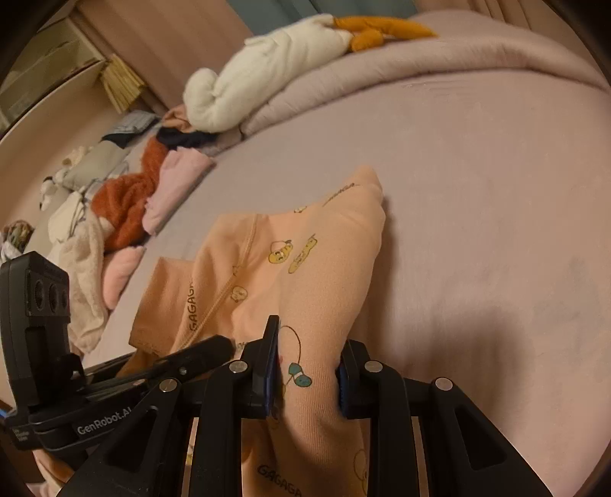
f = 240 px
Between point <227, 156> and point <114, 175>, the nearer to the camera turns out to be point <227, 156>.
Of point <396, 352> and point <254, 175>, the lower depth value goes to point <396, 352>.
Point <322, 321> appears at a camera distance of 0.09 m.
